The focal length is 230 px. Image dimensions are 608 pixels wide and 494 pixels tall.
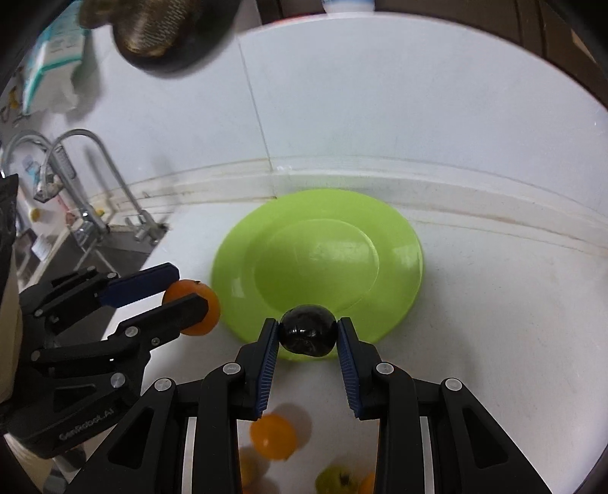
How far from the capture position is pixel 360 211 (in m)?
0.267

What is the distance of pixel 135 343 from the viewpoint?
0.078m

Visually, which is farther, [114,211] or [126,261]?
[114,211]

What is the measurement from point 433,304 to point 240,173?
0.304 metres

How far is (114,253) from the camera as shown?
0.368 metres

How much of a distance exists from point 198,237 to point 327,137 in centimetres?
22.2

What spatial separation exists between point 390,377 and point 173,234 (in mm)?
368

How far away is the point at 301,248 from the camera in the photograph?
255mm

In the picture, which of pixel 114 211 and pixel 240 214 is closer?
pixel 240 214

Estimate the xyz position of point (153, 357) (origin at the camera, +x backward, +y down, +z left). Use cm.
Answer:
(-19.6, 10.3, 16.4)

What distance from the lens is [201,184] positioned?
345 mm

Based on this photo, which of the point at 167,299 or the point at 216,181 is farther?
the point at 216,181

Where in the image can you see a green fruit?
(337, 479)

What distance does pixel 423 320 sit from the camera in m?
0.185

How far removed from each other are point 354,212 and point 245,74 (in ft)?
0.715

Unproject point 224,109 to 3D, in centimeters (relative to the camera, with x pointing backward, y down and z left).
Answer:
(-24.8, -20.0, 10.9)

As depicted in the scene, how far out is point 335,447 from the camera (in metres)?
0.130

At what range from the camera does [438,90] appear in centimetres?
16.9
